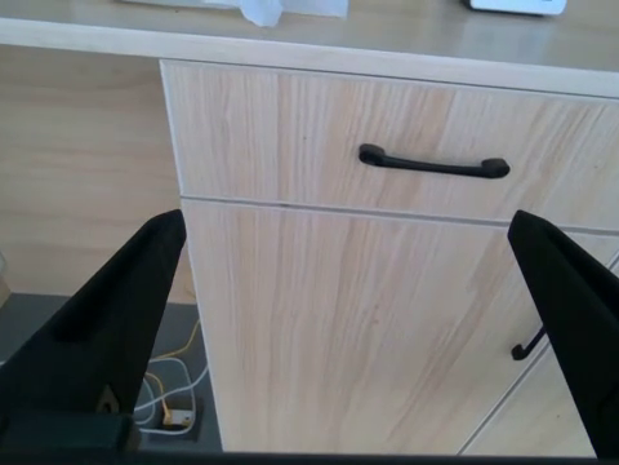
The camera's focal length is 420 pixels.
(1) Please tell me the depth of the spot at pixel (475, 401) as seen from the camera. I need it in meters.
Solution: 0.621m.
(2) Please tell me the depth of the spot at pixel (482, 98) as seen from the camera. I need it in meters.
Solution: 0.300m.
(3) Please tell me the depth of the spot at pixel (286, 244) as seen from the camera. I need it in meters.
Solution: 0.408m.
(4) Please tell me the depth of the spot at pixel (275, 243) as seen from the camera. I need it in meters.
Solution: 0.408m.
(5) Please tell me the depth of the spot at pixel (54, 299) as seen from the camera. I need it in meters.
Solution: 1.298m.
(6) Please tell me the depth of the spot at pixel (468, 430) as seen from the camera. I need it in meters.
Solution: 0.694m.
